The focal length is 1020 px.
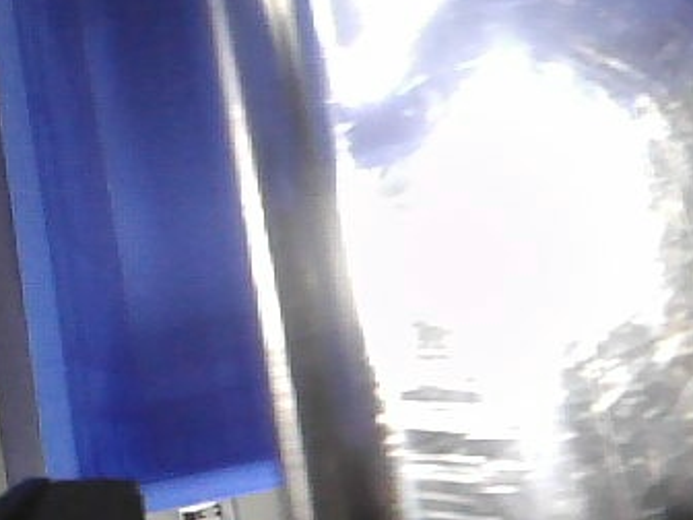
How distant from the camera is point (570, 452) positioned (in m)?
0.147

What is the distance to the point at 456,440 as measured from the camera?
0.150 m

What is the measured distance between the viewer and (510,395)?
0.153 m

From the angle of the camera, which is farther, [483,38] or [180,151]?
[180,151]

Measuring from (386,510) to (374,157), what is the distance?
2.19 inches

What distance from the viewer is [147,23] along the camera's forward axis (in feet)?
2.519

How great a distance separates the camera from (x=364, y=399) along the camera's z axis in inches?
6.03

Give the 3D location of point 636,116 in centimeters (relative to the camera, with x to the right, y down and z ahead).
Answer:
(5.1, -2.6, 17.8)

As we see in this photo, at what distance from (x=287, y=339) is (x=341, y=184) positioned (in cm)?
2.8

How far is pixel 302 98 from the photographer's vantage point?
147 mm

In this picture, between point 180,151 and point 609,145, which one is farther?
point 180,151

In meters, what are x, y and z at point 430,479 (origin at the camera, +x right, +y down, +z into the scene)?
(0.012, 0.032, 0.148)

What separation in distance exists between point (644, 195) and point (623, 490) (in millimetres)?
55

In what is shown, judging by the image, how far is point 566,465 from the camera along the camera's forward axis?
146 millimetres

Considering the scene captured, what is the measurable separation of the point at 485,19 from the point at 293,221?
0.169ft

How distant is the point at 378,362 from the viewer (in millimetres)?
157

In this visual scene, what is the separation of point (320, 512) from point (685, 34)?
0.111 m

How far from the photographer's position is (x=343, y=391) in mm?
153

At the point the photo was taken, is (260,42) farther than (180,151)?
No

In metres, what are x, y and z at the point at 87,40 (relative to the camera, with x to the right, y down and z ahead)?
(-0.185, -0.158, 0.748)

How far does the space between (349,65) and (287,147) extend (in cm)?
1.9
